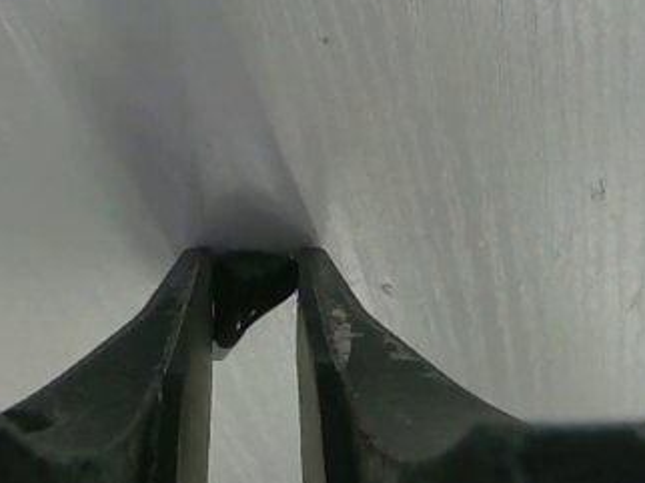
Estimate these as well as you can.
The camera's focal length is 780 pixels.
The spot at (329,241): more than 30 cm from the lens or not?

no

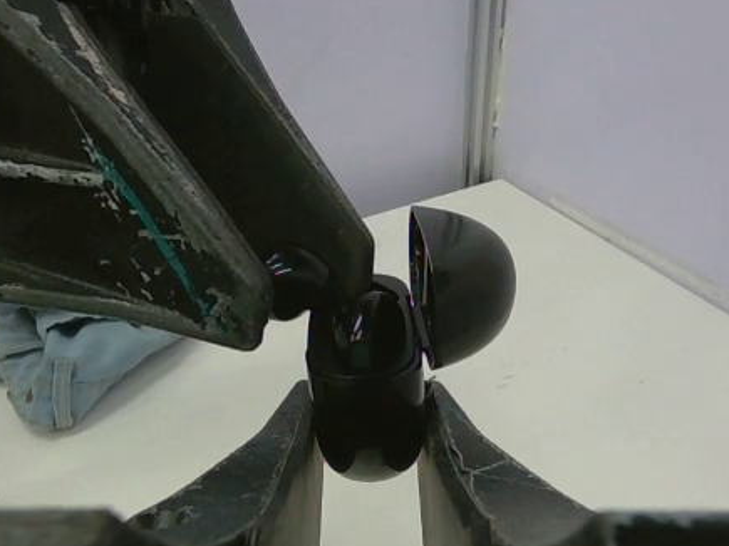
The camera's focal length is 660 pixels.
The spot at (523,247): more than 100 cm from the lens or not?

no

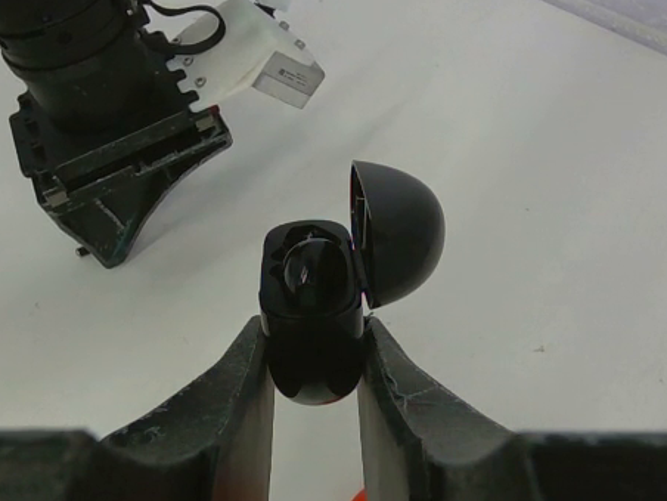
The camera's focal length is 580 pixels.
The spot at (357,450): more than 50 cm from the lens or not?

no

